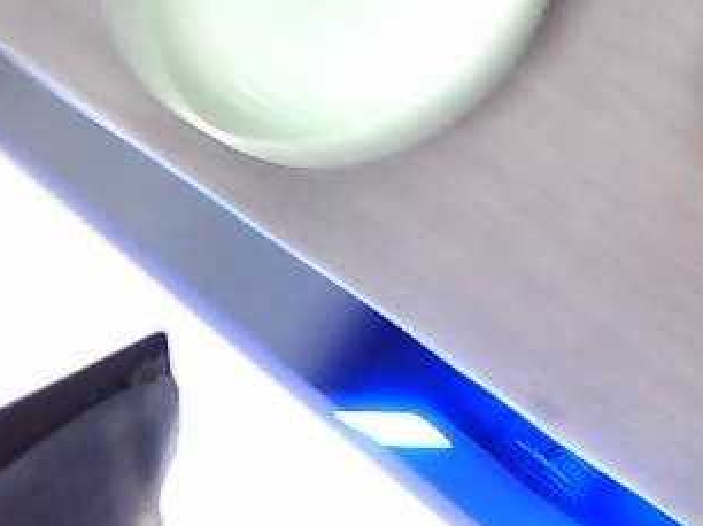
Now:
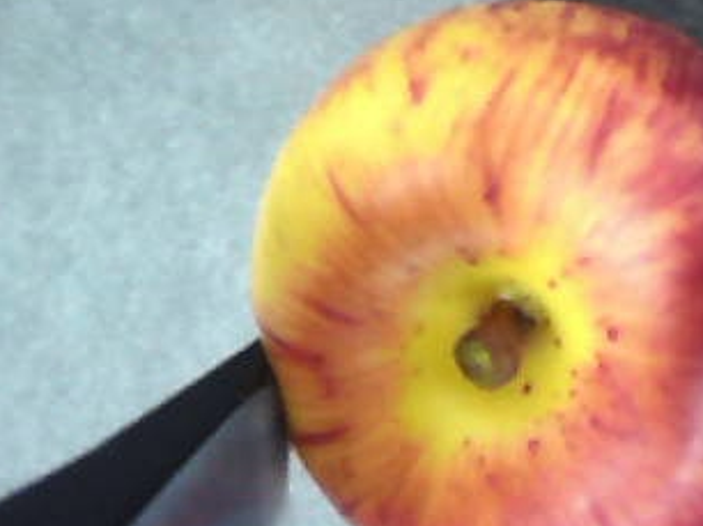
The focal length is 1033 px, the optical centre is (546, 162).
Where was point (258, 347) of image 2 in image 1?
on the gripper
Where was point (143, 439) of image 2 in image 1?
on the gripper
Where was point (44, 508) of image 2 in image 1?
on the gripper
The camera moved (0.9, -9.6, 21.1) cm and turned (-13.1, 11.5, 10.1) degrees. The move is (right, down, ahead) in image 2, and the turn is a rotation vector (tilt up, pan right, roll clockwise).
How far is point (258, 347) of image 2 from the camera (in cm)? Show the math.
In image 1: it moves with the camera, so can't triangulate
Depth by eye: about 12.1 cm
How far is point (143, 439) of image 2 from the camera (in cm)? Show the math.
In image 1: it moves with the camera, so can't triangulate
Depth by eye: about 9.8 cm
